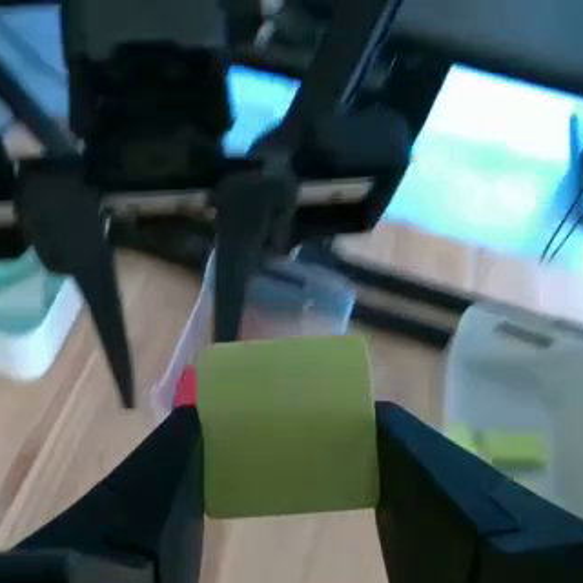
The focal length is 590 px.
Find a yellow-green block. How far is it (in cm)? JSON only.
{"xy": [285, 388], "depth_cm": 10.2}
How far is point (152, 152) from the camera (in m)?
0.206
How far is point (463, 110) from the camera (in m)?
2.459
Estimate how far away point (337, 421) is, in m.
0.099
